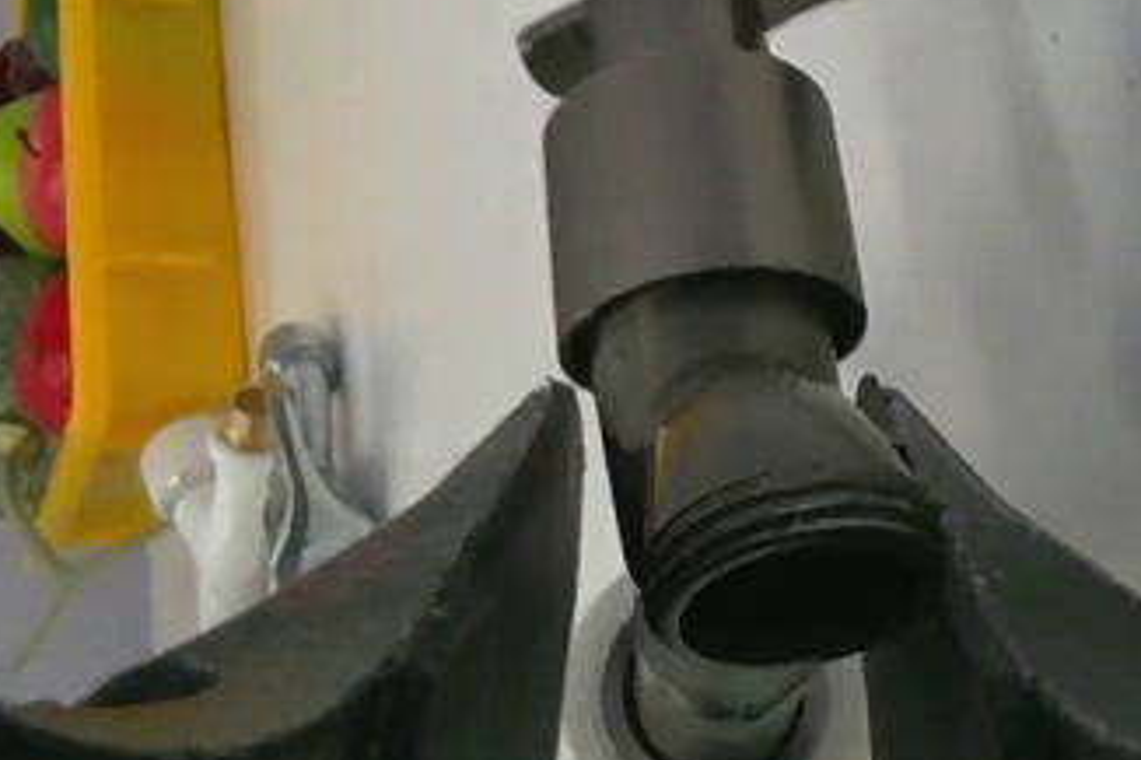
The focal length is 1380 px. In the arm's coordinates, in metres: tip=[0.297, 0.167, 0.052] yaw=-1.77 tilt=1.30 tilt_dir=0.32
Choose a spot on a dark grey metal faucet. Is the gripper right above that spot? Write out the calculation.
Dark grey metal faucet: at (782, 541)
Going straight down, the gripper lands at: (989, 420)
Gap right in the picture: about 0.046 m (as if seen from straight overhead; perspective puts the point's pixel left of the landing spot)
Gap up in the picture: about -0.008 m
Picture right, in the arm's axes = (cos(yaw), sin(yaw)) = (cos(-1.77), sin(-1.77)) = (-0.198, -0.980)
Picture up, in the arm's axes = (-sin(yaw), cos(yaw)) = (0.980, -0.198)
Move = gap right * picture right + gap up * picture up = 0.046 * (-0.198, -0.980) + (-0.008) * (0.980, -0.198) = (-0.017, -0.043) m
New position = tip + move = (0.297, 0.167) + (-0.017, -0.043) = (0.280, 0.124) m
Distance to move = sqrt((-0.017)^2 + (-0.043)^2) = 0.046 m
Lined up (within 0.02 m)? 0.046 >= 0.02, so no
